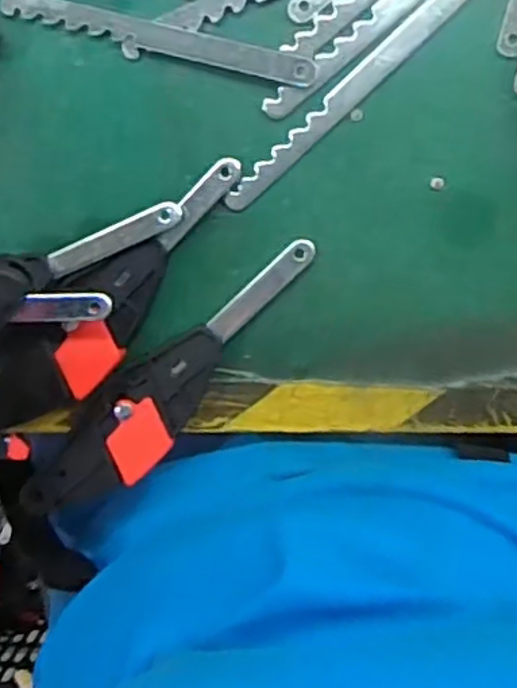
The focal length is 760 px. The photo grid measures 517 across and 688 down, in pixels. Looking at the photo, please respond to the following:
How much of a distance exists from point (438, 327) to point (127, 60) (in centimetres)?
19.2

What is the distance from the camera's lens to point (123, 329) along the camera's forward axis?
1.194 feet

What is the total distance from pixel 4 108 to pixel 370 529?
0.830 ft

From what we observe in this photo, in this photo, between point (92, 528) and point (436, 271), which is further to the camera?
point (92, 528)

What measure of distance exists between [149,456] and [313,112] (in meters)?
0.182

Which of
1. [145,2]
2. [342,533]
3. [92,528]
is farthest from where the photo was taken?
[92,528]

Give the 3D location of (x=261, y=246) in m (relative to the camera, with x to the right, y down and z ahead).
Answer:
(0.001, -0.047, 0.363)

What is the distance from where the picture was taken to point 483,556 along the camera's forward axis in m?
0.304

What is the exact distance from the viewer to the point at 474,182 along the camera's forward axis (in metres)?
0.345

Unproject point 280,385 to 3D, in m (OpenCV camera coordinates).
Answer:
(0.011, 0.020, 0.377)

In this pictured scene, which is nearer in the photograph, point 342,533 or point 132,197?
point 342,533

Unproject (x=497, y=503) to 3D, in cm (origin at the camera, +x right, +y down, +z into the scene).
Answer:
(10.4, 6.9, 33.8)

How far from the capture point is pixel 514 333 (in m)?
0.362

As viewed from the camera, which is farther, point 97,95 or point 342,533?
point 97,95

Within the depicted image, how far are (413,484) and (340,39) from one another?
0.204 meters

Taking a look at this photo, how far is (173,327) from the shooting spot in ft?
1.205

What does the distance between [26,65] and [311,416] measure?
0.216 metres

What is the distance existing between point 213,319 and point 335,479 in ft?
0.307

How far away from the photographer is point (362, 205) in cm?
35.5

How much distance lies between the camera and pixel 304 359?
0.371 meters

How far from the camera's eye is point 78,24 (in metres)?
0.343

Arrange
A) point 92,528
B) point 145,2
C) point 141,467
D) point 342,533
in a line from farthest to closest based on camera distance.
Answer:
point 92,528
point 141,467
point 145,2
point 342,533

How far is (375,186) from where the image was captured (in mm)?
352
